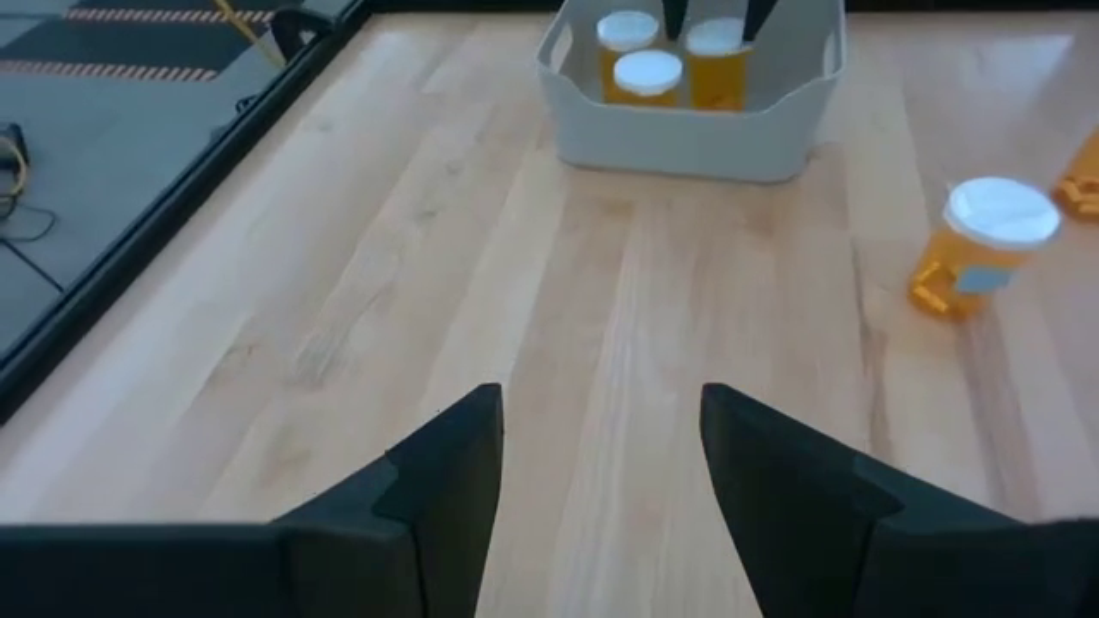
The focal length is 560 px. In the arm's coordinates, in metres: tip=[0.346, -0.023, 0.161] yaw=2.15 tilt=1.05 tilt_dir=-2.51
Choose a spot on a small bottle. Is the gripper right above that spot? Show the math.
Small bottle: pixel (1001, 217)
Going straight down, the gripper lands at: (612, 609)
Error right in the image ≈ 0.196 m
Error up in the image ≈ 0.148 m
Image right, in the arm's axes = (cos(yaw), sin(yaw)) = (cos(2.15), sin(2.15)) = (-0.547, 0.837)
Image up, in the arm's axes = (-sin(yaw), cos(yaw)) = (-0.837, -0.547)
Move = error right × image right + error up × image up = 0.196 × (-0.547, 0.837) + 0.148 × (-0.837, -0.547) = (-0.231, 0.083) m
Goal = tip + move = (0.346, -0.023) + (-0.231, 0.083) = (0.115, 0.060) m
Length of the move = √((-0.231)² + 0.083²) = 0.245 m
Lined up (within 0.02 m)? 0.245 ≥ 0.02, so no
